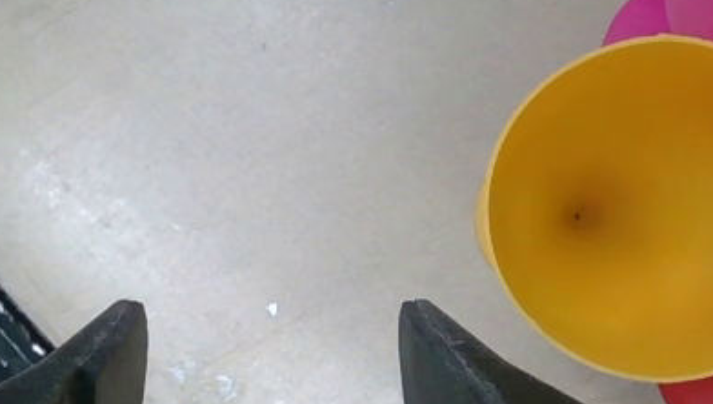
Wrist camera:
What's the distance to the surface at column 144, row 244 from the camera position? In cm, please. 38.7 centimeters.
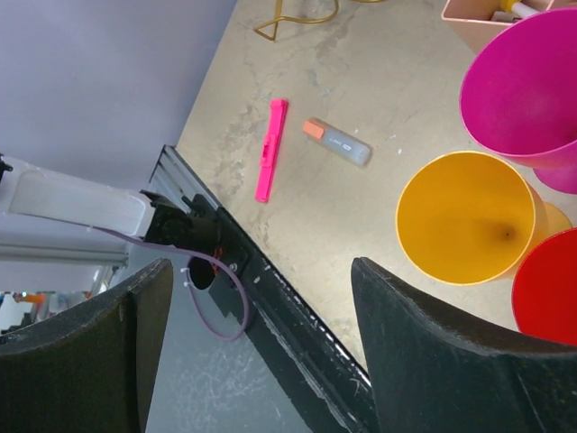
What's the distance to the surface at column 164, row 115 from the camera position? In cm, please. 81.5 centimeters.
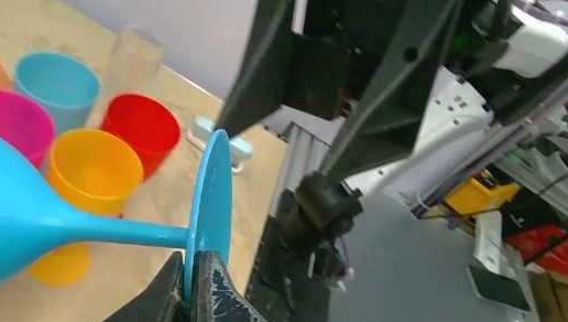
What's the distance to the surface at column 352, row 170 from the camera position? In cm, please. 26.0 centimeters.
